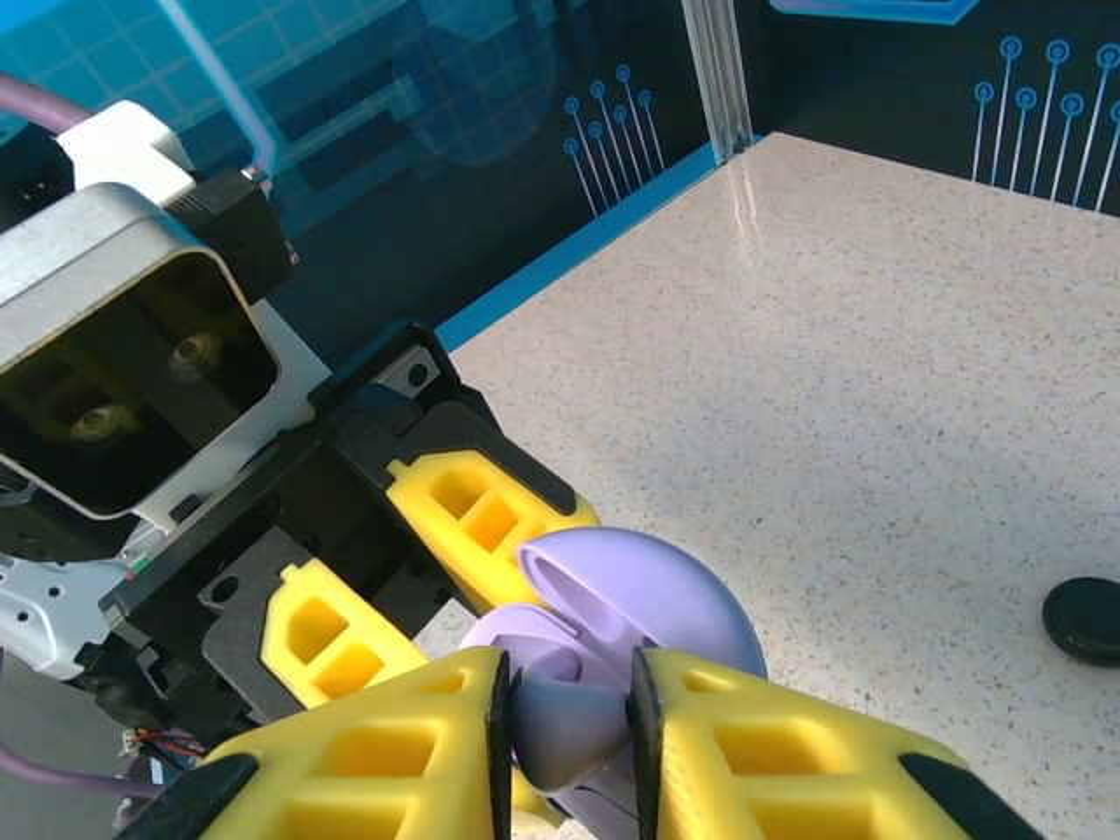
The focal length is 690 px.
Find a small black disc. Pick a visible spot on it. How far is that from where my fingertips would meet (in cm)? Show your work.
Where the fingertips would meet: pixel (572, 681), depth ≈ 9.3 cm
Small black disc: pixel (1085, 618), depth ≈ 35.9 cm
Ahead = object depth - fingertip depth = 35.9 - 9.3 = 26.6 cm
Right of the fingertips ≈ 27.6 cm
Down from the fingertips ≈ 6.7 cm
Distance = √(ahead² + right² + down²) = √(26.6² + 27.6² + 6.7²) = 38.9 cm
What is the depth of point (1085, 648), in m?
0.35
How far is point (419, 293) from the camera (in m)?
0.79
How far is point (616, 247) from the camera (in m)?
0.78
